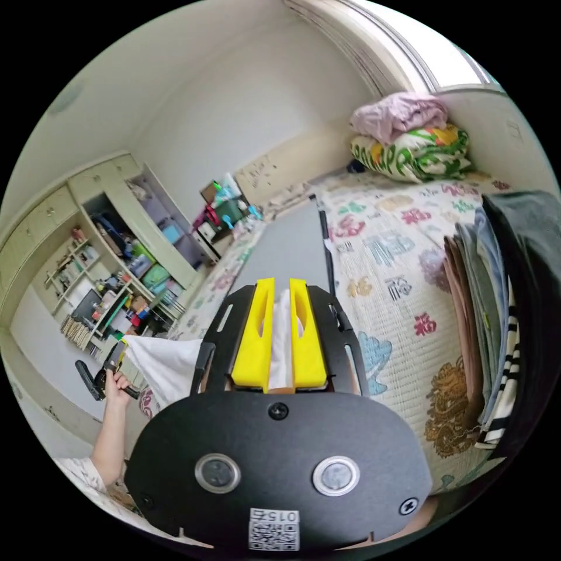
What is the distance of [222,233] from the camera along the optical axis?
238.2cm

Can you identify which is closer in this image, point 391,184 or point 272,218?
point 391,184

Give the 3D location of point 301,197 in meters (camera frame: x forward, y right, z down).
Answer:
(1.724, 0.259, -0.996)

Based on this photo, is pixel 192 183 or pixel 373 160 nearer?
pixel 373 160

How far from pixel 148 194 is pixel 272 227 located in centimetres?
321.6

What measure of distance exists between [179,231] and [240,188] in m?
1.751

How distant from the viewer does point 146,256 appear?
2.369m

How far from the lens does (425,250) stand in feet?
1.359

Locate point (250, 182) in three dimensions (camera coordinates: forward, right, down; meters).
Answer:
(2.230, -0.420, -1.568)

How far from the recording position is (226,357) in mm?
67

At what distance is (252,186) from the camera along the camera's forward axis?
7.417 ft

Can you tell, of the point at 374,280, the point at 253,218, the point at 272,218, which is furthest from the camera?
the point at 253,218

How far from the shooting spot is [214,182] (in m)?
2.241

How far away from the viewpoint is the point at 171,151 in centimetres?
200.0

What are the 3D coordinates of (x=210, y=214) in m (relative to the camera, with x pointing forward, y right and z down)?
(2.339, -1.075, -1.099)

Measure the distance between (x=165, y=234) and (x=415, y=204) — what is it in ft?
12.308

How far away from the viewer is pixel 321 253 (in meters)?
0.677

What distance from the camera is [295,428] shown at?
3.9cm

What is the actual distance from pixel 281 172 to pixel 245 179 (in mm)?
571

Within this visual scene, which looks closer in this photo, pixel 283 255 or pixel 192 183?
pixel 283 255

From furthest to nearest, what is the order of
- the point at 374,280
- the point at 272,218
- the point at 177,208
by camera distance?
the point at 177,208, the point at 272,218, the point at 374,280

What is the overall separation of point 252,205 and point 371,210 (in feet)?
5.166

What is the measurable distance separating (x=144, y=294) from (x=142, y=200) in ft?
6.461
